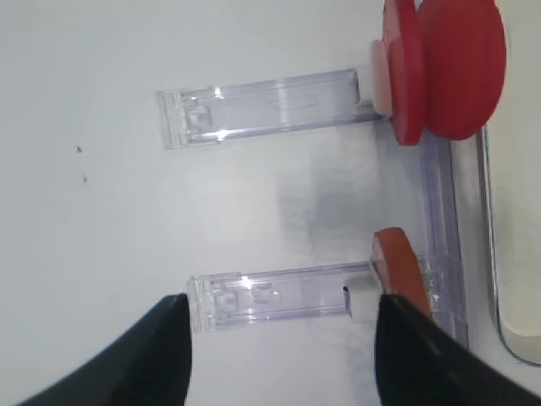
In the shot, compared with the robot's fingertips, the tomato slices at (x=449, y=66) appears higher.
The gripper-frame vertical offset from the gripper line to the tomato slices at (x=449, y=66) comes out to 50 mm up.
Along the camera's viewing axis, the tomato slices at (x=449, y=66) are 229 mm out.
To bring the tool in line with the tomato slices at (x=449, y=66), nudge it right.
